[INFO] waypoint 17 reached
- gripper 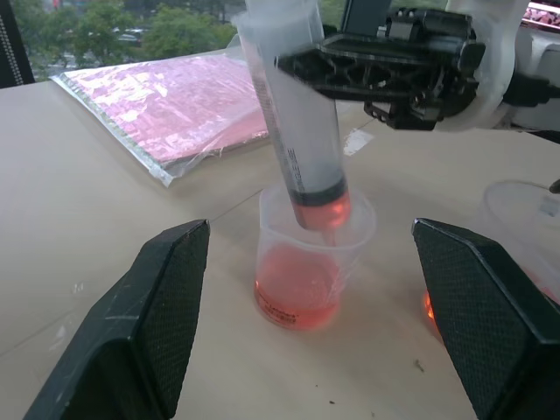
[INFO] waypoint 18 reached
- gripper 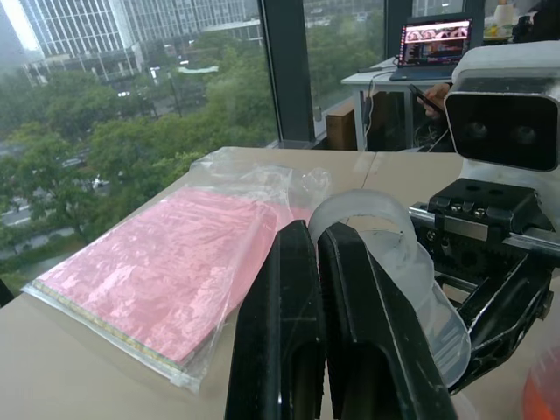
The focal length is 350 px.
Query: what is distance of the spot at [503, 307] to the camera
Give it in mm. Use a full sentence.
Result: Relative to the camera, the spot at [503, 307] sits at a depth of 115 mm.
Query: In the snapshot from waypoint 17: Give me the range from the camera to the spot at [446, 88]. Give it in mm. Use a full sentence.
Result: Relative to the camera, the spot at [446, 88] sits at a depth of 161 mm.
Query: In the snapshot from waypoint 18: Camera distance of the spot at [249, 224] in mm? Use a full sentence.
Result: The depth of the spot at [249, 224] is 467 mm.
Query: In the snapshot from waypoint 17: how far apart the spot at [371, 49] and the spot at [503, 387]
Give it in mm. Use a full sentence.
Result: From the spot at [371, 49] to the spot at [503, 387] it is 129 mm.
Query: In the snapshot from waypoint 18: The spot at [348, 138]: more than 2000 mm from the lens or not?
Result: no
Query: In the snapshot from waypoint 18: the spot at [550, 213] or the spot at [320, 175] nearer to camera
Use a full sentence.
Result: Comparing how far the spot at [550, 213] and the spot at [320, 175] are from the camera, the nearer is the spot at [550, 213].
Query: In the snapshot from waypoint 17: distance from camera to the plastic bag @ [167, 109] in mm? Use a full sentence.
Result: Looking through the camera, the plastic bag @ [167, 109] is about 435 mm away.
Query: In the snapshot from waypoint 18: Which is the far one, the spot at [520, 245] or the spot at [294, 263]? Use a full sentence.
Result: From the camera's viewpoint, the farther of the spot at [520, 245] and the spot at [294, 263] is the spot at [520, 245].
